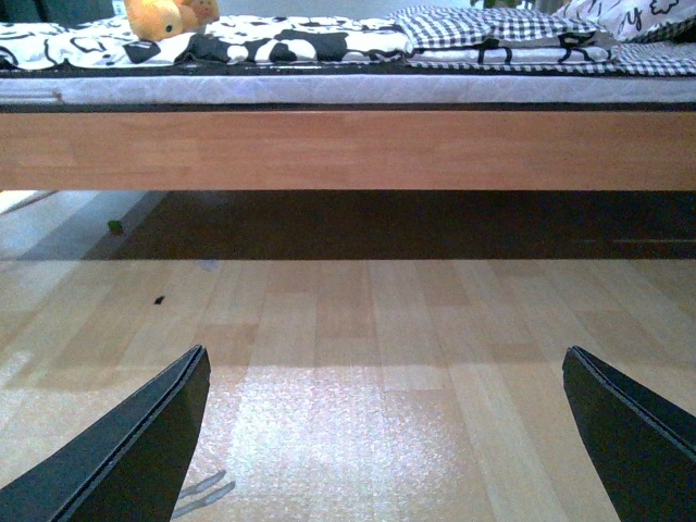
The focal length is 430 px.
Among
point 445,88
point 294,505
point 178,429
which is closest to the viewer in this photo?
point 178,429

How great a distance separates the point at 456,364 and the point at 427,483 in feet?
0.910

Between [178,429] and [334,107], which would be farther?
[334,107]

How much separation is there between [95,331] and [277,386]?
1.486 feet

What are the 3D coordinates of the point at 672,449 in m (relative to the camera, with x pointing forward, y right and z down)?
(0.072, 0.054, 0.031)

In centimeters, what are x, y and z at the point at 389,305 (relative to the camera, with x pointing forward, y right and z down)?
(103.0, 9.9, 9.3)

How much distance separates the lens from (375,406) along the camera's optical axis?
0.786 m

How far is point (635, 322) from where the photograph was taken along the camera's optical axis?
96.4 centimetres

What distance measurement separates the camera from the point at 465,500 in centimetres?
61.6

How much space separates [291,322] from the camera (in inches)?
38.77

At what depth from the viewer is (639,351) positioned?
90.0 cm

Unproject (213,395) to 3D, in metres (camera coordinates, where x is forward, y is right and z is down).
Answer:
(0.816, -0.255, 0.245)

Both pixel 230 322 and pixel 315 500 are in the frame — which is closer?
pixel 315 500

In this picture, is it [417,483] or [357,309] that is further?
[357,309]

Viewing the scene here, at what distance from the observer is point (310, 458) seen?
0.689 m

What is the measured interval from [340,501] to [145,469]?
2.089 ft

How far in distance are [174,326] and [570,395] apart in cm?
98.1

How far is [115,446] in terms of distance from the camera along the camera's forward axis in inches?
2.76

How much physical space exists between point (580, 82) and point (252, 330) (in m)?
0.860

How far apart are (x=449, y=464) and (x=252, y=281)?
0.655 meters

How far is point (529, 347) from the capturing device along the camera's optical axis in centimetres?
91.2

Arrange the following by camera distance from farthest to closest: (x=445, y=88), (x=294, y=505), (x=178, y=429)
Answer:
1. (x=445, y=88)
2. (x=294, y=505)
3. (x=178, y=429)

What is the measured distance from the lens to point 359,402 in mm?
792
